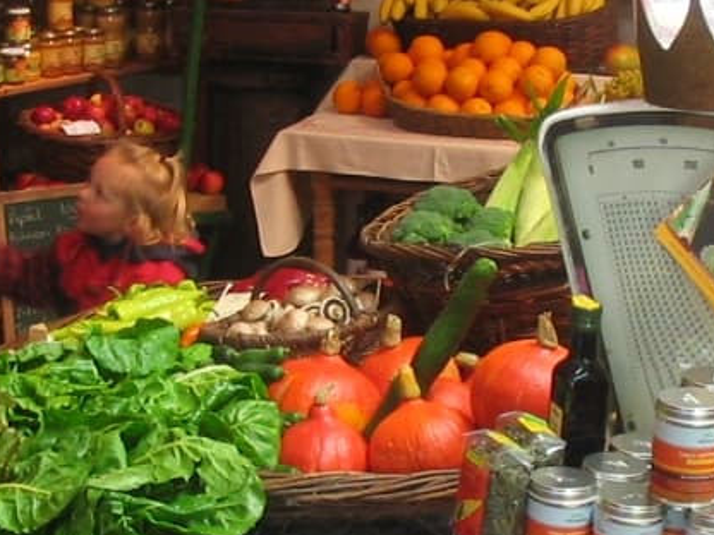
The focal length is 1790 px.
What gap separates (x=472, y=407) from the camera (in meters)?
2.42

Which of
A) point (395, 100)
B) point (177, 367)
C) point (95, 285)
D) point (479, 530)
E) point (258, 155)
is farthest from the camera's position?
point (258, 155)

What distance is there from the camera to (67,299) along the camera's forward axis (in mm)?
3867

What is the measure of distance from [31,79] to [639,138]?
14.6 feet

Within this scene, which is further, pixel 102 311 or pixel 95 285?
pixel 95 285

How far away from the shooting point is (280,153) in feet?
18.1

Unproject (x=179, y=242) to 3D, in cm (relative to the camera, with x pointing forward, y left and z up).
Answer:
(384, 38, 5)

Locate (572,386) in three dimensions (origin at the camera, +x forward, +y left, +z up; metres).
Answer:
(2.07, -0.25, -0.14)

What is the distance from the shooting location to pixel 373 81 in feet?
19.2

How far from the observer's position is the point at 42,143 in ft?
20.8

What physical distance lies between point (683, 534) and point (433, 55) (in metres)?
3.89

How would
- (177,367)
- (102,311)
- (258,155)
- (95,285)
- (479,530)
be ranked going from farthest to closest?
(258,155) → (95,285) → (102,311) → (177,367) → (479,530)

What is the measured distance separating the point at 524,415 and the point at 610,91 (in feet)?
9.71

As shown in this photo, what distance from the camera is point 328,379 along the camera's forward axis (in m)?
2.45

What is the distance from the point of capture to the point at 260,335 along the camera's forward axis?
268 cm

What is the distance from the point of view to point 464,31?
230 inches

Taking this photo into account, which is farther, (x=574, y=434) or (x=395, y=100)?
(x=395, y=100)

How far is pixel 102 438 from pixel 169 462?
0.11 metres

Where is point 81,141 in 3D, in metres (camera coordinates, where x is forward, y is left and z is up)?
(6.03, 0.93, 0.42)

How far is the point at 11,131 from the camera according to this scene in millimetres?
6709

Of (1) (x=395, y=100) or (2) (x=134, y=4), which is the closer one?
(1) (x=395, y=100)

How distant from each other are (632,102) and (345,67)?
4.31 metres

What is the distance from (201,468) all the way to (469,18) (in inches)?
158
